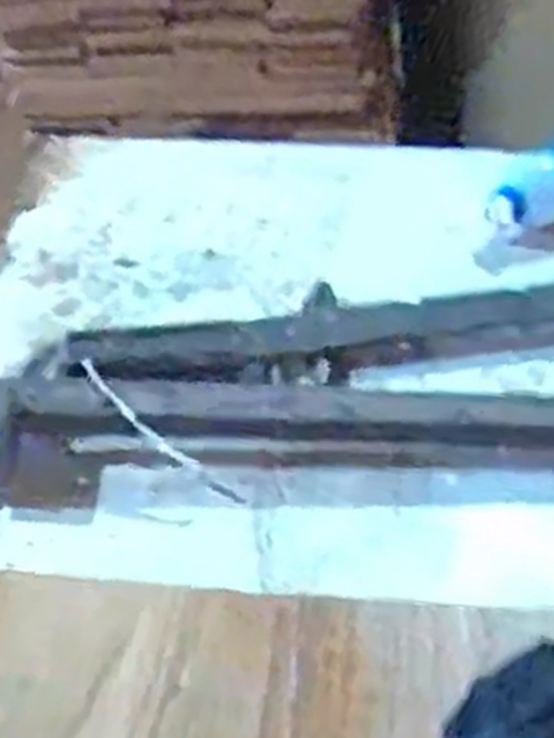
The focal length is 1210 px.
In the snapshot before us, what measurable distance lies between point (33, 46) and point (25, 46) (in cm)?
1.6

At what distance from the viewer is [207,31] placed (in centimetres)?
204.7

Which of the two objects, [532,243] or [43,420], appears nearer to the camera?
[43,420]

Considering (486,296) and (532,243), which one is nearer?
(486,296)

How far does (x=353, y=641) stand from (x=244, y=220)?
1.511ft

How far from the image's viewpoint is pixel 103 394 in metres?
0.776

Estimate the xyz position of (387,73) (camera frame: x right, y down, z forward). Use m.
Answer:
(0.200, -0.534, 2.227)

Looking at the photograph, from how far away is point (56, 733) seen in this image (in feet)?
1.962

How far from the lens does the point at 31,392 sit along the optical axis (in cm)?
77.1

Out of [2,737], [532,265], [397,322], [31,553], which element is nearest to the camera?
[2,737]

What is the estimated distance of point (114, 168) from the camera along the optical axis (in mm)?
1074

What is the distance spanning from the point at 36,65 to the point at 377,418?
1629 mm

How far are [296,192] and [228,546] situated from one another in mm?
380

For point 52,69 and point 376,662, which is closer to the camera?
point 376,662

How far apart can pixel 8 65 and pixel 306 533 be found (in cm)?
169.6

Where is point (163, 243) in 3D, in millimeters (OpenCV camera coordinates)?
(-93, -103, 998)

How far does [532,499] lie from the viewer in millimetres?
787

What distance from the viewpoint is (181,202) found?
1021mm

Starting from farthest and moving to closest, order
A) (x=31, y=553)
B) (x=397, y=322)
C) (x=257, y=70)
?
1. (x=257, y=70)
2. (x=397, y=322)
3. (x=31, y=553)

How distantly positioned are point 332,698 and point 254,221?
48.9cm

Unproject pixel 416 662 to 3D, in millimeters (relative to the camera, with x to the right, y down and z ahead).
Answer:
(72, 151, 617)

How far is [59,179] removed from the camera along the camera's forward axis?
3.464ft

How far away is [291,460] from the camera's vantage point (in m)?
0.781
